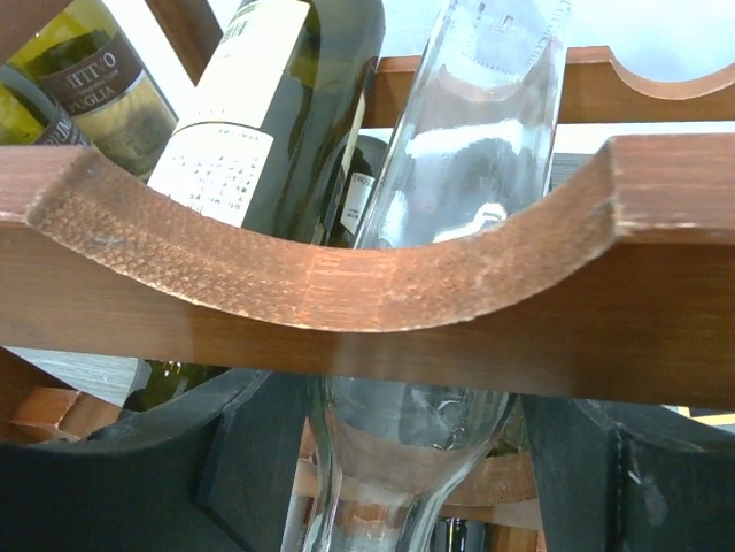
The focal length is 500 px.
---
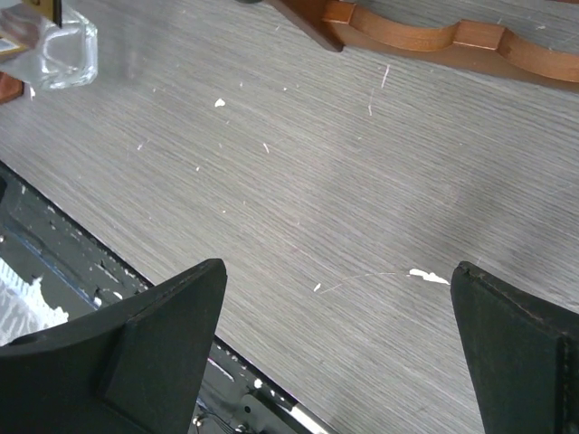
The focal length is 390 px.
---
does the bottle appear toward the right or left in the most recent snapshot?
left
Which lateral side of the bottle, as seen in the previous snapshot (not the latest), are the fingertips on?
right
